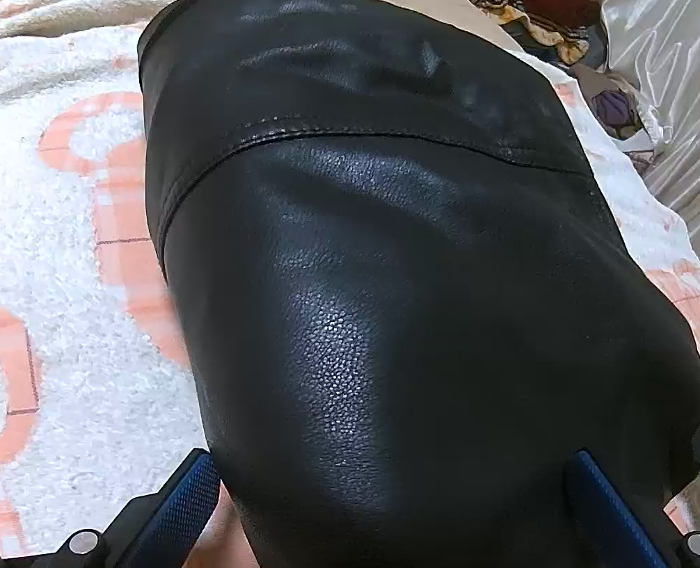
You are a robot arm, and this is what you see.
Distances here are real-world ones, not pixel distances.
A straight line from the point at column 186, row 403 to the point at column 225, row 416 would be 5.8 centimetres long.
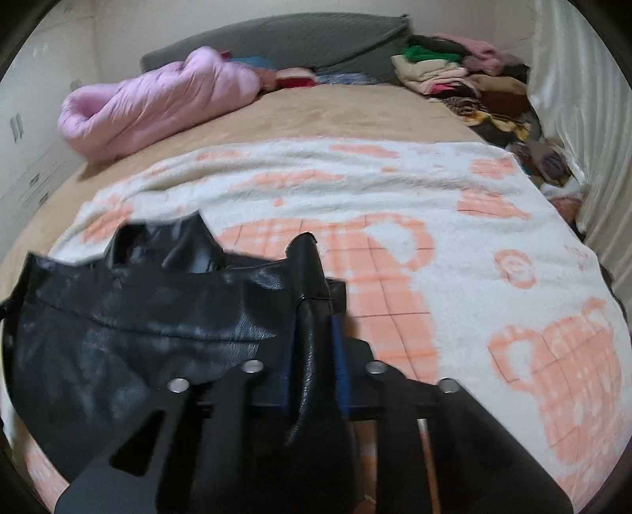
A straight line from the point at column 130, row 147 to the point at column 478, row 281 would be 105.3 centimetres long.
